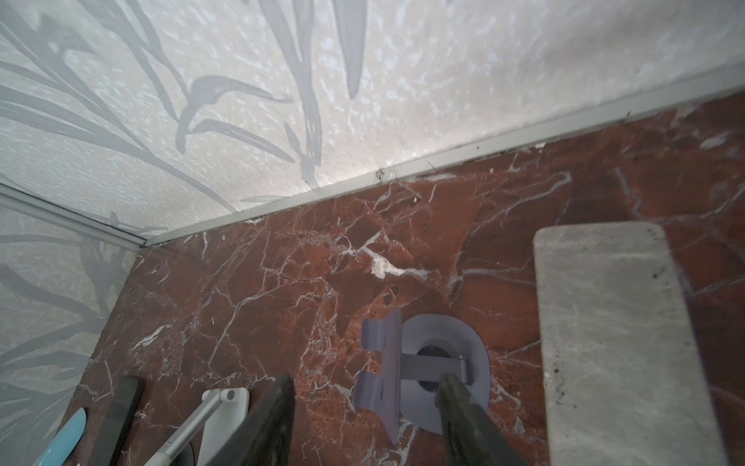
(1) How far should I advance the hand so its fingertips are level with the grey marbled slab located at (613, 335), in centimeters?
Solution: about 4.7 centimeters
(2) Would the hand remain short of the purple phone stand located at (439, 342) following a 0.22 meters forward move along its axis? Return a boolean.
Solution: false
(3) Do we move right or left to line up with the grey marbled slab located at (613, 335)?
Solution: right
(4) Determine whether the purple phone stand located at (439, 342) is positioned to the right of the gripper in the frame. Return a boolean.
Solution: true
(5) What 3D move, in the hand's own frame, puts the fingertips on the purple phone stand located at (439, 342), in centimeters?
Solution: right by 6.2 centimeters, then down by 8.6 centimeters, then forward by 9.7 centimeters
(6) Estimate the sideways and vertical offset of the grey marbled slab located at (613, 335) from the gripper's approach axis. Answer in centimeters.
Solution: right by 14.0 centimeters, then down by 2.5 centimeters
